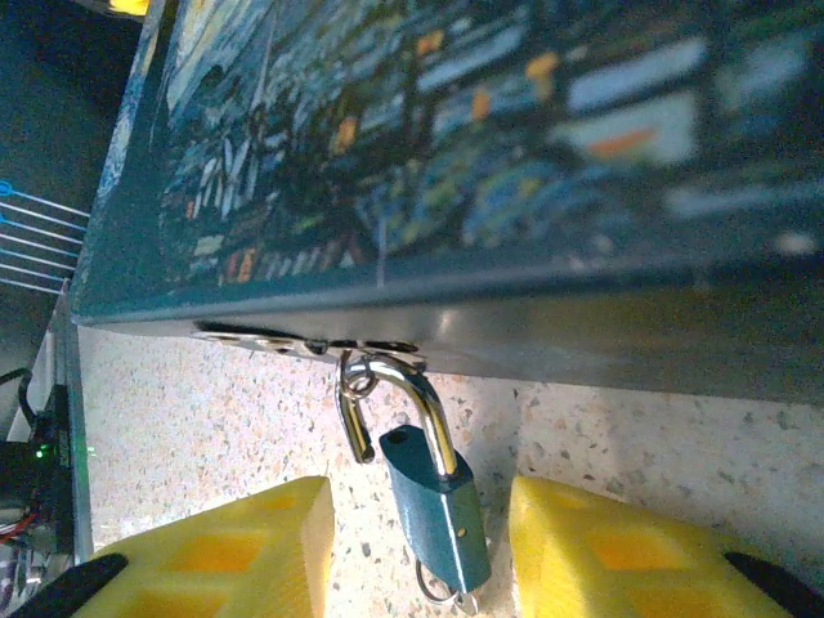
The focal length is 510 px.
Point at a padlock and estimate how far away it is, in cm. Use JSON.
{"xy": [439, 507], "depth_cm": 9.2}
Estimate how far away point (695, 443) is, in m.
0.085
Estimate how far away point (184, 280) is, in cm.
6.5
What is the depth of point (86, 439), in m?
0.380
